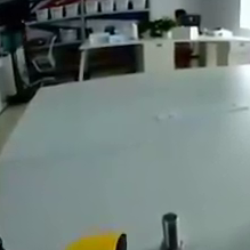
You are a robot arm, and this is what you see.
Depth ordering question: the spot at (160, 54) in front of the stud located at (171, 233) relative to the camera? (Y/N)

N

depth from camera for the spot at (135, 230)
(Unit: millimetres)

Somewhere near 333 mm.

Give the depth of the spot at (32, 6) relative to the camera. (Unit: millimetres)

5034 mm or so.

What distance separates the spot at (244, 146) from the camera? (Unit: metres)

I'd say 0.490 m.

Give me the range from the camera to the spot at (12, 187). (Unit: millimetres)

462 mm, roughly.

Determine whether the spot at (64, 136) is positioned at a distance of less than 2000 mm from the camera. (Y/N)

Y

